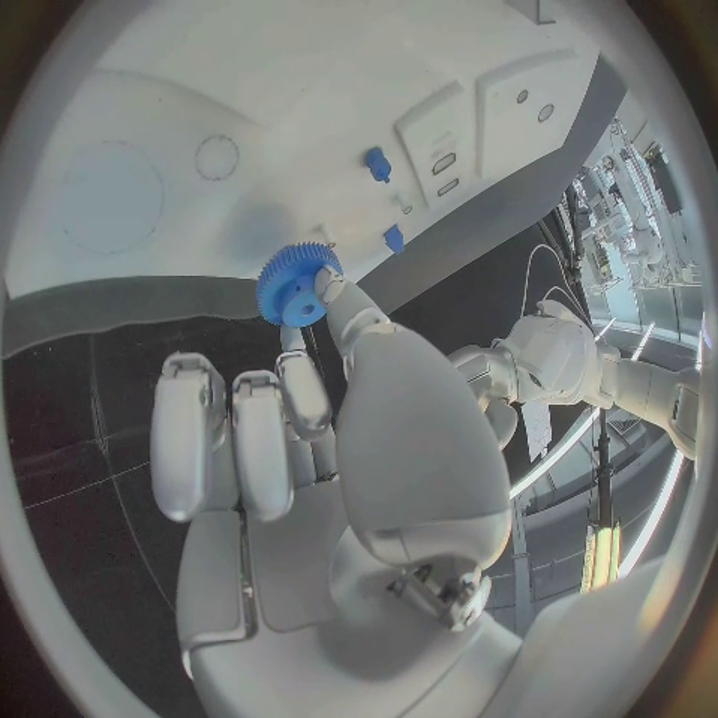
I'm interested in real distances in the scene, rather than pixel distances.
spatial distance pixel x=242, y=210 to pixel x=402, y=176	132 millimetres
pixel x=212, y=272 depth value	137 millimetres
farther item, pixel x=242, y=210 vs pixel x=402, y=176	pixel x=402, y=176
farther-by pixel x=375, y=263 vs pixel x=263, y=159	208 millimetres
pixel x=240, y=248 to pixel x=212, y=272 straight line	32 millimetres
